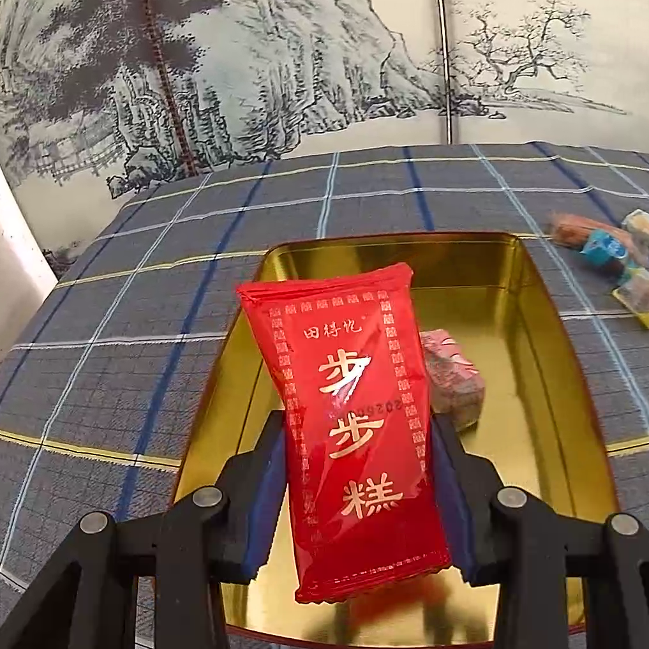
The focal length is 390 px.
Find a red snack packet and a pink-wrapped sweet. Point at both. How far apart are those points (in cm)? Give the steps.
Red snack packet: at (351, 426), depth ≈ 11.0 cm
Pink-wrapped sweet: at (454, 381), depth ≈ 18.9 cm
Difference in the image plane ≈ 4.9 cm
Depth difference = 18.9 - 11.0 = 7.9 cm
Total distance = sqrt(difference in the image plane^2 + depth difference^2) = sqrt(4.9^2 + 7.9^2) = 9.3 cm
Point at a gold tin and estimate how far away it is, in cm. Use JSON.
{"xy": [549, 350], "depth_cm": 20.4}
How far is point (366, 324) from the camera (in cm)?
12.0
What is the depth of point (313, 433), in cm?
10.8
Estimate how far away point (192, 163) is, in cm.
66.9
